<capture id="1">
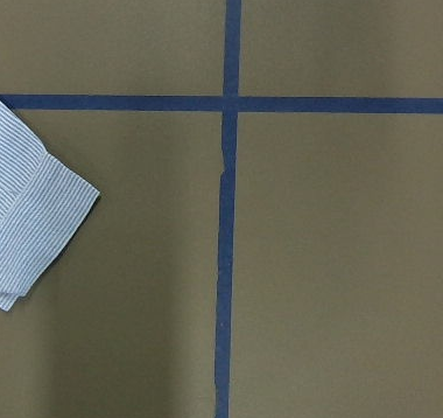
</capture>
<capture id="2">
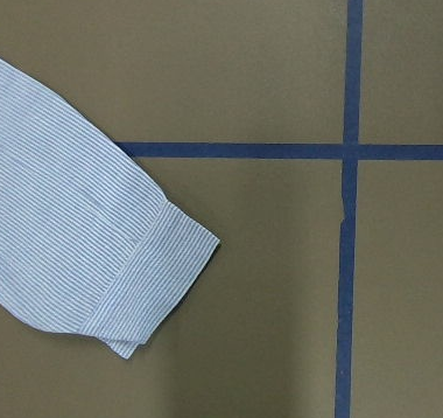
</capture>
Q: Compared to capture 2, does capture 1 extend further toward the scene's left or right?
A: right
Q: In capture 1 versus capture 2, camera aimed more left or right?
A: right
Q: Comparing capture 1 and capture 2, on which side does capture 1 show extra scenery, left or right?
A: right
